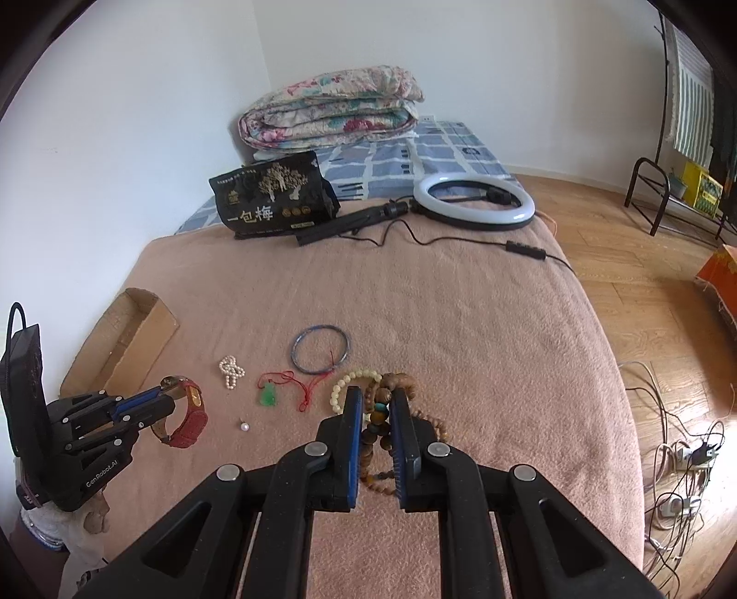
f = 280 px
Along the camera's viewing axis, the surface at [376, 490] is 9 inches out.
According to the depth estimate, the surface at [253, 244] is 20 inches from the camera.
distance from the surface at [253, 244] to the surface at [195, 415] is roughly 17 inches
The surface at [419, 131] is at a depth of 41 inches.
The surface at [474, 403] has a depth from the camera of 10 inches.
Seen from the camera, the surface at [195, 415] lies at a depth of 7 inches.
